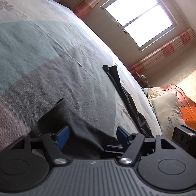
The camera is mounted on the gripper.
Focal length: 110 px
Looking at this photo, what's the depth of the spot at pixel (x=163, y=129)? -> The spot at pixel (x=163, y=129) has a depth from the camera of 42.7 in.
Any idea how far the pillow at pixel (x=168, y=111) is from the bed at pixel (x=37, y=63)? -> The direct distance between the pillow at pixel (x=168, y=111) and the bed at pixel (x=37, y=63) works out to 54.2 in.
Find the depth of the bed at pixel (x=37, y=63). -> In camera coordinates, the bed at pixel (x=37, y=63) has a depth of 7.9 in.
